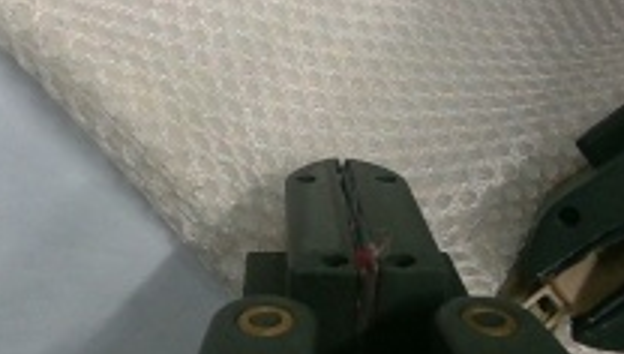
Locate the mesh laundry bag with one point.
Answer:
(394, 19)

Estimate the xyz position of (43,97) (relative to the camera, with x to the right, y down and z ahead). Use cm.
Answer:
(-4.5, -1.3, 10.8)

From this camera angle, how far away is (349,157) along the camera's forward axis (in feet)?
0.364

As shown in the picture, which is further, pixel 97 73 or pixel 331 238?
pixel 97 73

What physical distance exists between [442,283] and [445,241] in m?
0.029

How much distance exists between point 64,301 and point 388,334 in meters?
0.053

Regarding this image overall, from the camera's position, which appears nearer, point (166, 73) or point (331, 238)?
point (331, 238)

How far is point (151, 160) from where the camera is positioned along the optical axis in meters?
0.105

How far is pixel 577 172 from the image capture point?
0.400 ft

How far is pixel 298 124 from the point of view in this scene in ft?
0.382

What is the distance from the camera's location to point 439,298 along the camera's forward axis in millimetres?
75

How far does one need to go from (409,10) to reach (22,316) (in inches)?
3.58

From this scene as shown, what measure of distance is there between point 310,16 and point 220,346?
0.078 metres

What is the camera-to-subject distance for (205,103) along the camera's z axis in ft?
0.368

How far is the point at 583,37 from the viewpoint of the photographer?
0.462 feet

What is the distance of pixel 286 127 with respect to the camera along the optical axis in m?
0.115

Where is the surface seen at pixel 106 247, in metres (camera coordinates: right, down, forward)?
(-0.033, 0.011, 0.103)

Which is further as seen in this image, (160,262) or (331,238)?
(160,262)
